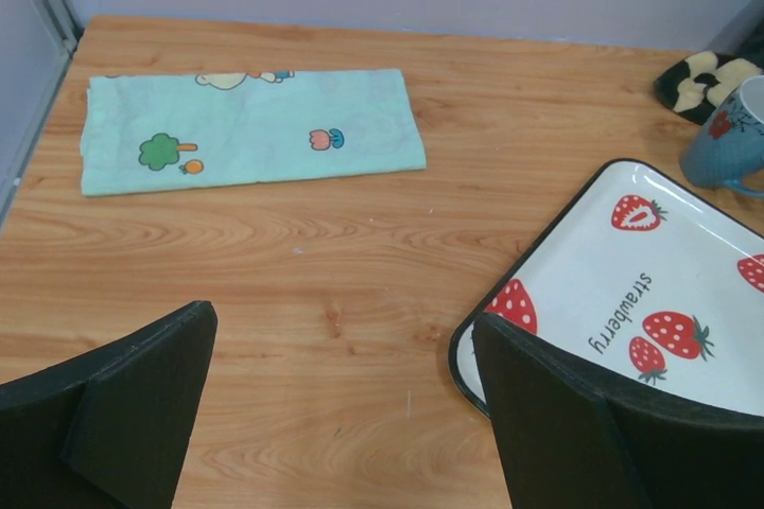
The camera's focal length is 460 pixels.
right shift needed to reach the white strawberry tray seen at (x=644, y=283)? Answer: yes
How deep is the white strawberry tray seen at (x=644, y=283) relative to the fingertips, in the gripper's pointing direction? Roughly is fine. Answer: approx. 20 cm
